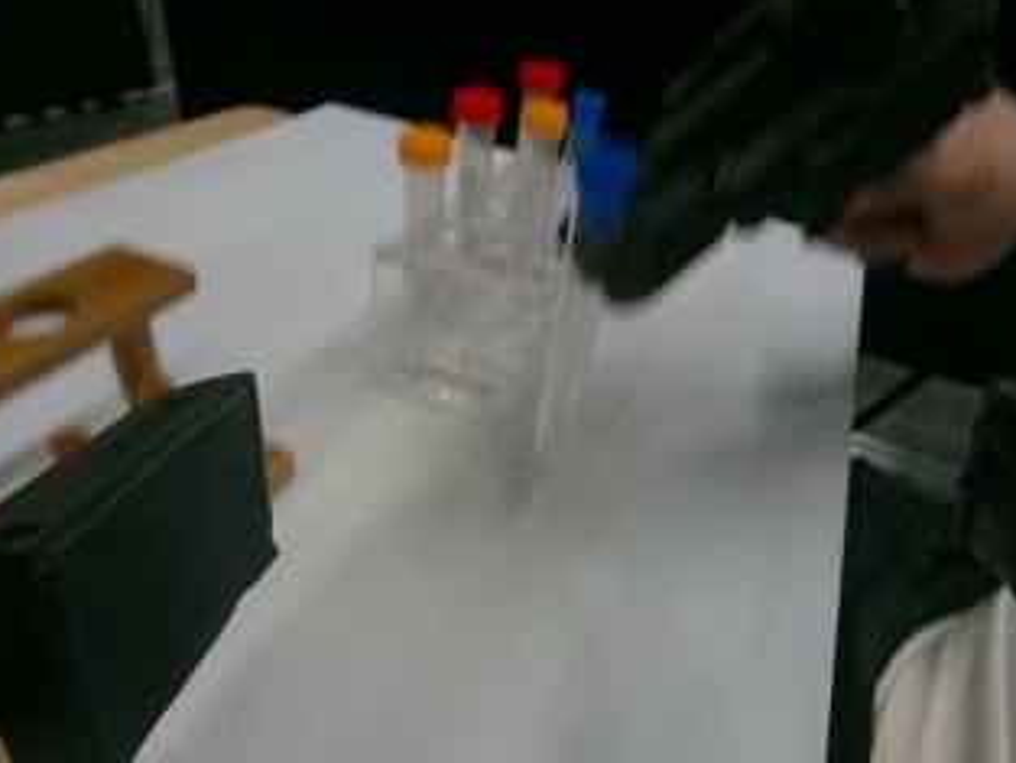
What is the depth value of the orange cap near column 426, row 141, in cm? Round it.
27 cm
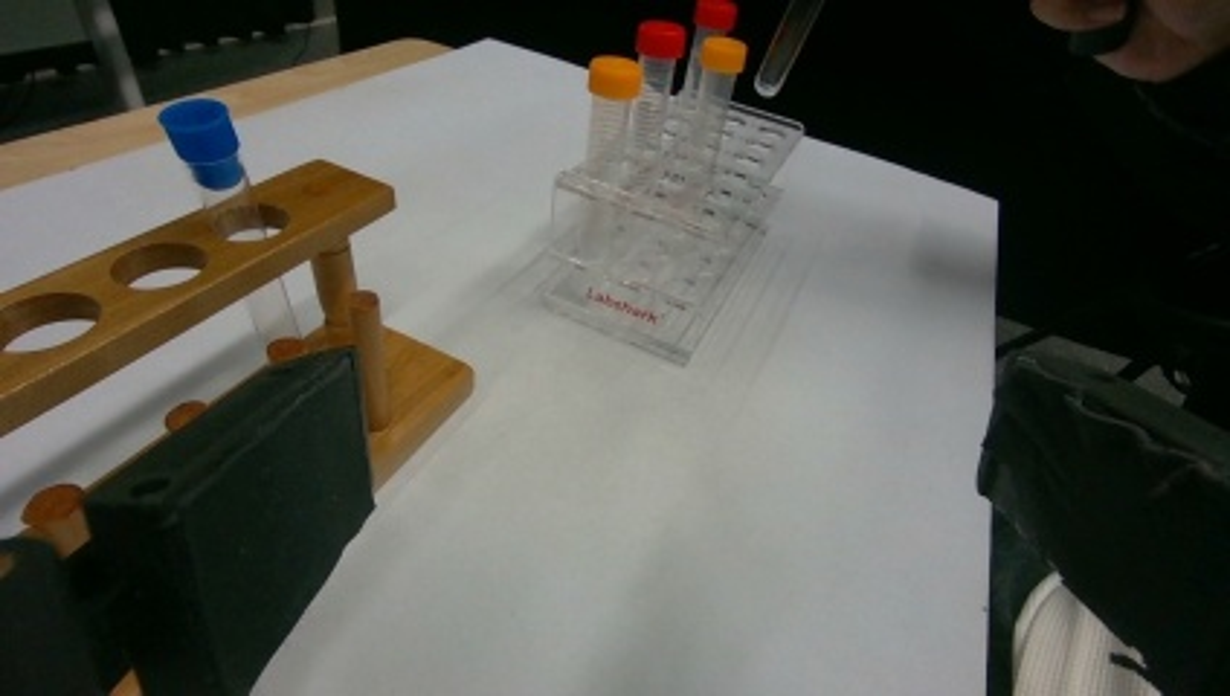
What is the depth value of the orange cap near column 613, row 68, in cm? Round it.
25 cm
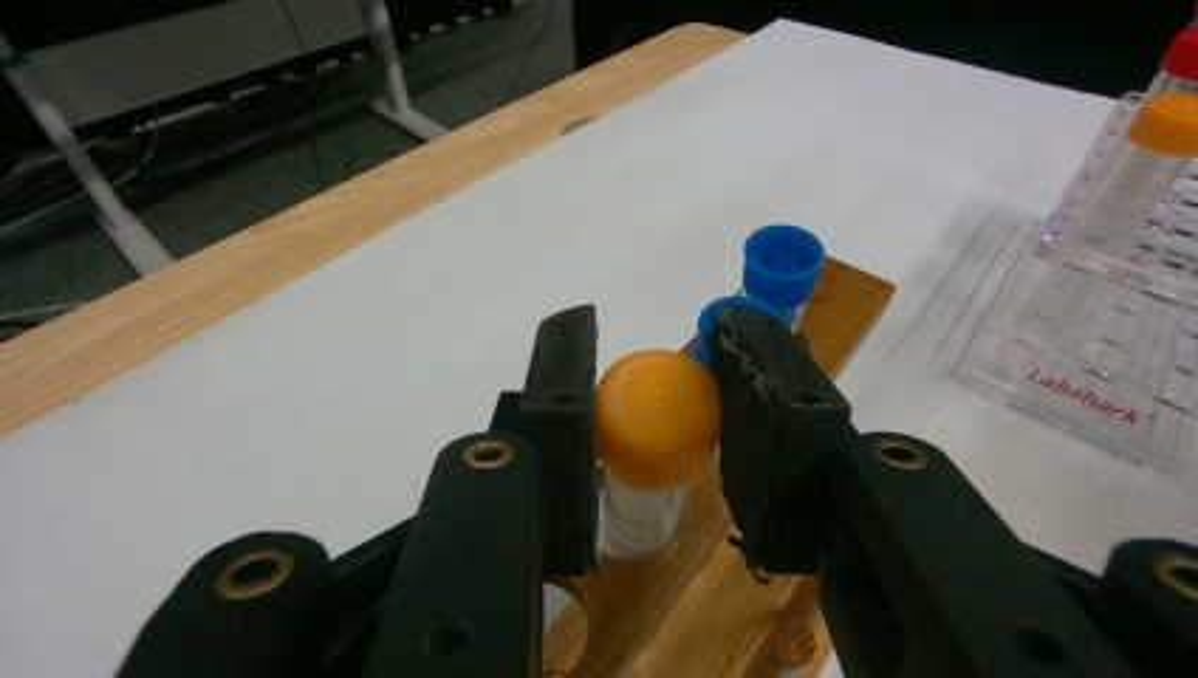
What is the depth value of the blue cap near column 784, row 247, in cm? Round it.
13 cm
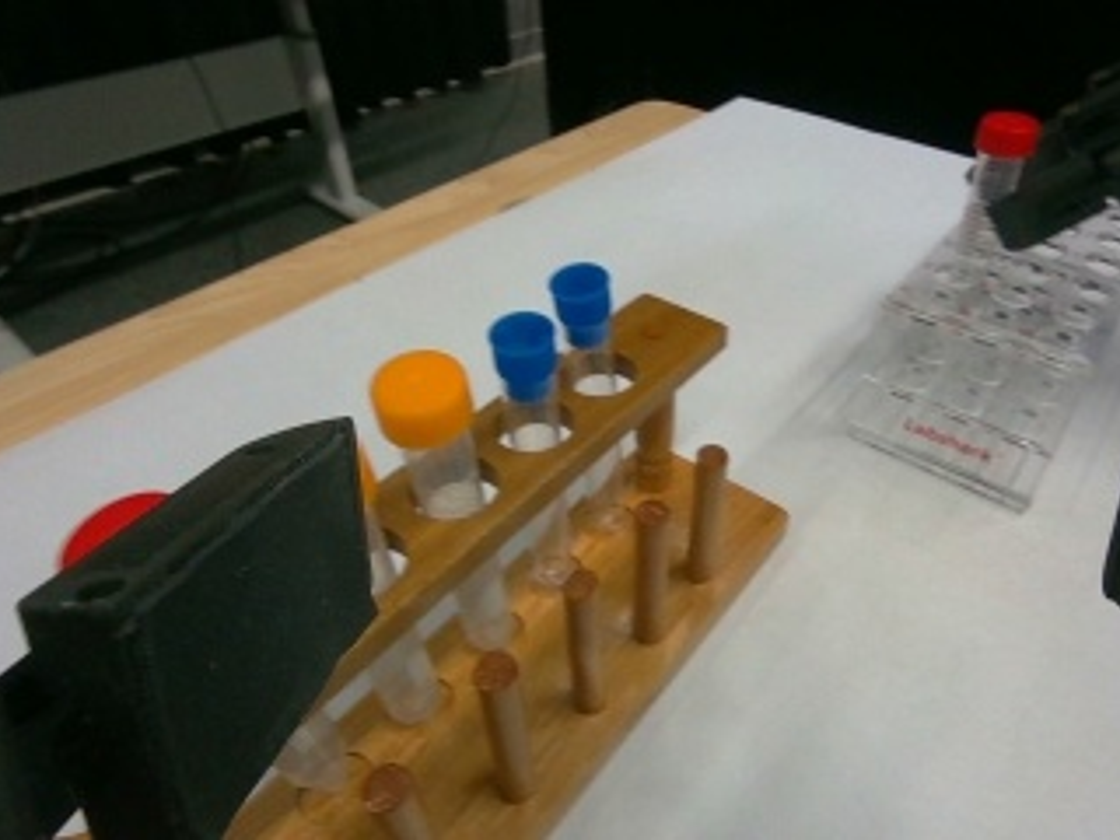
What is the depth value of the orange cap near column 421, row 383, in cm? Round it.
16 cm
